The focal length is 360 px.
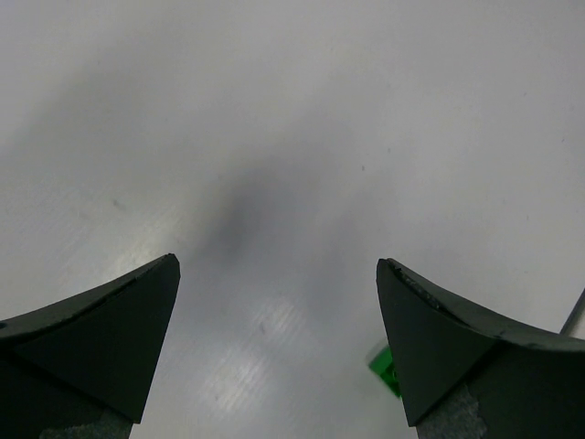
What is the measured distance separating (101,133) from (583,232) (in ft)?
1.67

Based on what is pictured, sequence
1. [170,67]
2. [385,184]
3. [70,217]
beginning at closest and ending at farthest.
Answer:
[70,217], [170,67], [385,184]

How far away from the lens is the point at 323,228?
0.33 m

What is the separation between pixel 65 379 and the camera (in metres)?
0.08

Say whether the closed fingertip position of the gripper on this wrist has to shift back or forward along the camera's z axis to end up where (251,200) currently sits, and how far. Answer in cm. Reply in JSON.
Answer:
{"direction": "forward", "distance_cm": 16.3}

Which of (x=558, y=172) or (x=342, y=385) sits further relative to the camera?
(x=558, y=172)

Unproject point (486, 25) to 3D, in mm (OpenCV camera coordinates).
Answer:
(212, -213, 383)

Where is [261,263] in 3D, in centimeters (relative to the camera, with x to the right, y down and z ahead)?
(-2.6, 3.7, 31.2)

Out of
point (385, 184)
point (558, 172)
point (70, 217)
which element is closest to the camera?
point (70, 217)

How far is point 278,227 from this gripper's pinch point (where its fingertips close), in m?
0.17

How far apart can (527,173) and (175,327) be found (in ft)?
1.29

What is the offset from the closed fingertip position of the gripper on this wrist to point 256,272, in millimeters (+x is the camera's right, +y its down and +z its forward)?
(-24, 26, 161)

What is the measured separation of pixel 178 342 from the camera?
29.2 centimetres

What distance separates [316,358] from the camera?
321 millimetres

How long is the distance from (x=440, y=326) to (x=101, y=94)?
302 millimetres

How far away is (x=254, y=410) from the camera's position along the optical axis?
30.5 centimetres

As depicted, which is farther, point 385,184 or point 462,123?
point 462,123

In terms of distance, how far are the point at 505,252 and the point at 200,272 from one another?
12.30 inches

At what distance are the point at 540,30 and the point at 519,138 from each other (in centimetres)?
13.1

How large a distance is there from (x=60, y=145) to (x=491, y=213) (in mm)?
406

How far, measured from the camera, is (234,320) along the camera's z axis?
0.30m

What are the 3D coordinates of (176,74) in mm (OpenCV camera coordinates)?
(-97, -124, 301)

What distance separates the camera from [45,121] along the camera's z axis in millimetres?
274

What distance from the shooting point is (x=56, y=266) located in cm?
27.2

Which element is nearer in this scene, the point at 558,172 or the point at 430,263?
the point at 430,263

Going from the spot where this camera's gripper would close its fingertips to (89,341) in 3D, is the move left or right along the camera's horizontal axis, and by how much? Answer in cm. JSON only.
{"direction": "left", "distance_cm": 4.3}

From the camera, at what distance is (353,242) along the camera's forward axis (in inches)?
13.15
